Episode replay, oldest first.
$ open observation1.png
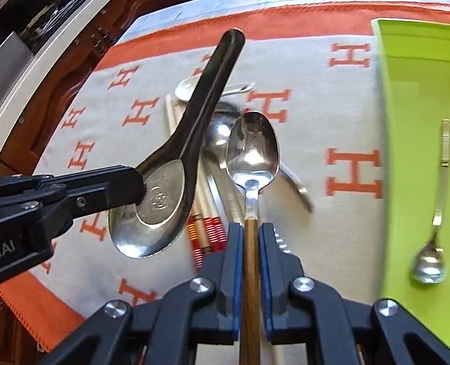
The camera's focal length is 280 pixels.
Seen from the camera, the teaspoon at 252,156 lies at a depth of fourteen centimetres.
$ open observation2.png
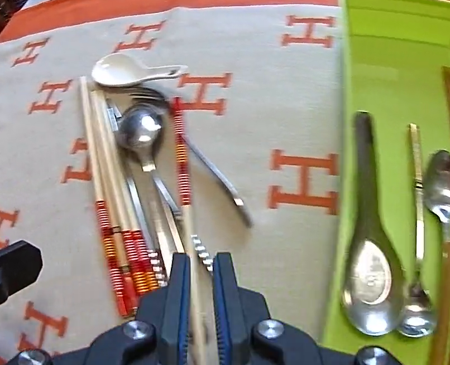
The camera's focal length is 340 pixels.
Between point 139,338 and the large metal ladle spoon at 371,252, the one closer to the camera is point 139,338.
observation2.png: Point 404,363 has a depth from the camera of sixteen centimetres.
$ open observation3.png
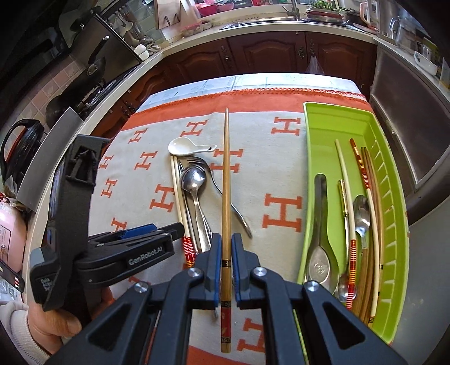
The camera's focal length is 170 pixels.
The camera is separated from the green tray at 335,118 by twenty centimetres.
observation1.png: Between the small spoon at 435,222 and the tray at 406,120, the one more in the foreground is the small spoon.
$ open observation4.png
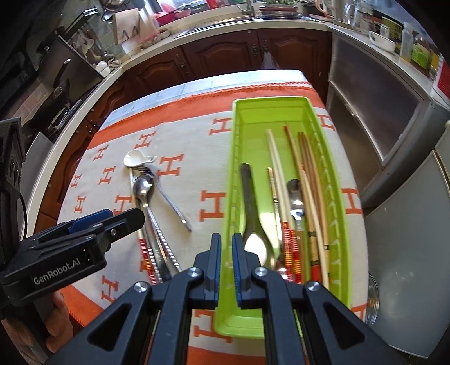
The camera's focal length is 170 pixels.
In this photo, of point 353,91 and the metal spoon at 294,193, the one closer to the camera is the metal spoon at 294,193.
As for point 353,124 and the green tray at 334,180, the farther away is point 353,124.
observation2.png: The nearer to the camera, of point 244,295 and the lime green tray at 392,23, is point 244,295.
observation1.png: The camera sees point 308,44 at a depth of twenty-nine centimetres.
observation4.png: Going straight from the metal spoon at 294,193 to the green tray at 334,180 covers five centimetres.
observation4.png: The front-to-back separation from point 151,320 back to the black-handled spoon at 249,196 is twelve centimetres.
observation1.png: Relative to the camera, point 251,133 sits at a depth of fourteen centimetres.
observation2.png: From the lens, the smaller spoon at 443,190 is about nineteen centimetres away.
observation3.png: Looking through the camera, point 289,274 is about sixteen centimetres away.
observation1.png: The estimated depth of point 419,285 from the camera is fifteen centimetres.
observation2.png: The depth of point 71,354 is seven centimetres.
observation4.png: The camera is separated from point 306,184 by nineteen centimetres.
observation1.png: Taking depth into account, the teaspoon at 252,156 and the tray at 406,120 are sixteen centimetres apart.
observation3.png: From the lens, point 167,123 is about thirty-six centimetres away.
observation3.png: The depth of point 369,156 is eighteen centimetres.
